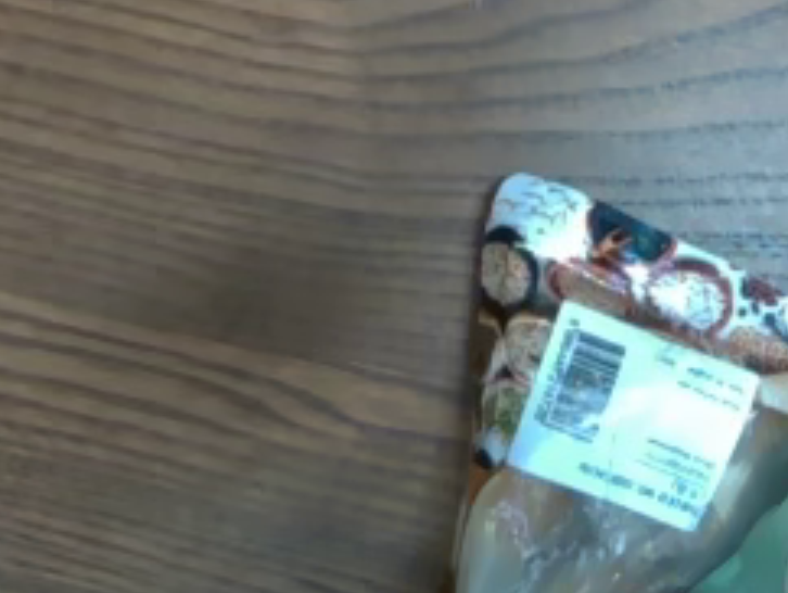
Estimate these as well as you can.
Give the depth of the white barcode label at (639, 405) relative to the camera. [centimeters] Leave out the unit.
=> 24.0
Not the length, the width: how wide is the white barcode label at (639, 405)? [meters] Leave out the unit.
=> 0.048
